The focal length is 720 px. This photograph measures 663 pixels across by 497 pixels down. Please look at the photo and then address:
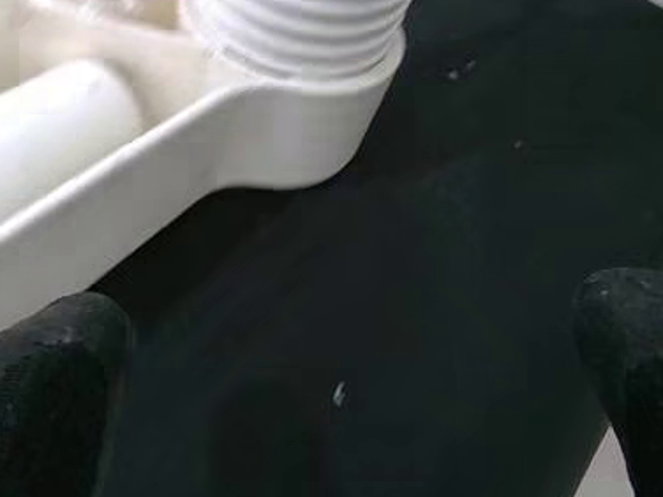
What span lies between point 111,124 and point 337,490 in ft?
0.314

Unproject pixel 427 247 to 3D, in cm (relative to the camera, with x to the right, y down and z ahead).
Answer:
(2.7, 0.0, 20.5)

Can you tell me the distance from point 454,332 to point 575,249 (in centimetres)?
5.4

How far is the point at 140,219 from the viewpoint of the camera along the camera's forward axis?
16.1cm

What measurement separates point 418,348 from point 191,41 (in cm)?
9.4

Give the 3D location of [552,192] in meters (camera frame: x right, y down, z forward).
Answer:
(0.070, -0.018, 0.230)

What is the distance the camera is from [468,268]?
20.4 centimetres

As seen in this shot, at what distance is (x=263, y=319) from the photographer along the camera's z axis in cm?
18.0

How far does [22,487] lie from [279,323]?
0.115 meters

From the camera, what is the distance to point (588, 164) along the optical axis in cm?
24.3

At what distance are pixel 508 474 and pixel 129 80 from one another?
0.129 m

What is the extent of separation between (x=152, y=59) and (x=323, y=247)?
0.218 ft

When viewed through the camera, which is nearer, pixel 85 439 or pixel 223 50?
pixel 85 439

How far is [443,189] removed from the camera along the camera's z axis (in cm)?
21.9

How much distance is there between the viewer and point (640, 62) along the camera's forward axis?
0.286 m

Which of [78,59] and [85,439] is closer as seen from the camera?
[85,439]

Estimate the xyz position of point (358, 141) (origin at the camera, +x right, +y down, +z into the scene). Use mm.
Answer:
(8, -30, 201)

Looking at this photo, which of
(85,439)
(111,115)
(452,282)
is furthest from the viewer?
(452,282)

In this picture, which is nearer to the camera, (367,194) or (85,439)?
(85,439)

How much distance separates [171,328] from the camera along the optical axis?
0.565 ft

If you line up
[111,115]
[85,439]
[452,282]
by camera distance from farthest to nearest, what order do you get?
[452,282], [111,115], [85,439]

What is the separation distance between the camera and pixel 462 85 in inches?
9.90

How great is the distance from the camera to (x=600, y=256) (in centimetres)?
21.8
